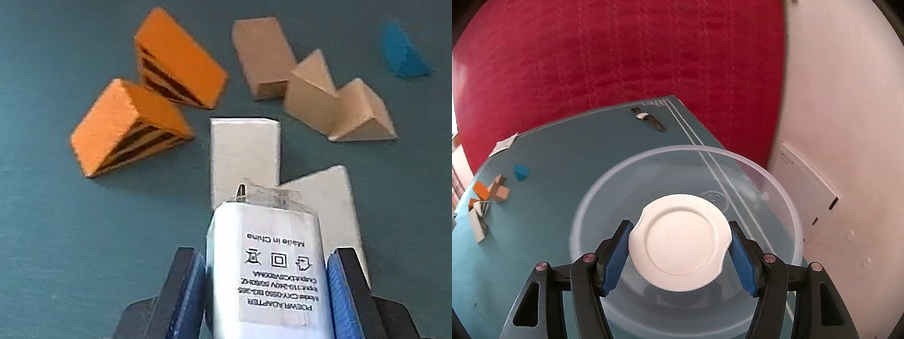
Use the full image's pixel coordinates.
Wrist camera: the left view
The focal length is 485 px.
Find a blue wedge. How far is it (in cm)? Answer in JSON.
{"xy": [402, 51], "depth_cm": 28.6}
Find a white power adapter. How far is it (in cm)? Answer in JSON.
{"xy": [270, 291], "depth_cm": 10.3}
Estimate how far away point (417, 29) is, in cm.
33.8
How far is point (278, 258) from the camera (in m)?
0.109
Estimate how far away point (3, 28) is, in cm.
29.4
